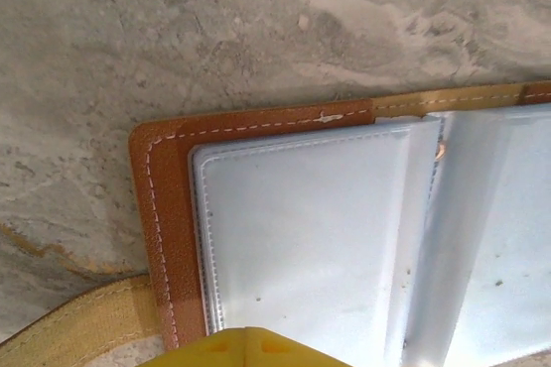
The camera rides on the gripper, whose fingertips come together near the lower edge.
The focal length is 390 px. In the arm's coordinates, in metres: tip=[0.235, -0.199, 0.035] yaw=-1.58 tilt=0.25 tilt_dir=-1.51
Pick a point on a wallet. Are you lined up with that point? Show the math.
Wallet: at (303, 234)
Going straight down, the gripper lands at: (230, 313)
Error right in the picture ≈ 0.020 m
Error up in the picture ≈ 0.021 m
Picture right, in the arm's axes = (cos(yaw), sin(yaw)) = (cos(-1.58), sin(-1.58)) = (-0.009, -1.000)
Picture up, in the arm's axes = (-sin(yaw), cos(yaw)) = (1.000, -0.009)
Move = error right × picture right + error up × picture up = 0.020 × (-0.009, -1.000) + 0.021 × (1.000, -0.009) = (0.021, -0.020) m
Goal = tip + move = (0.235, -0.199) + (0.021, -0.020) = (0.256, -0.219) m
Distance to move = √(0.021² + (-0.020)²) = 0.029 m
Lined up (within 0.02 m)? 0.029 ≥ 0.02, so no
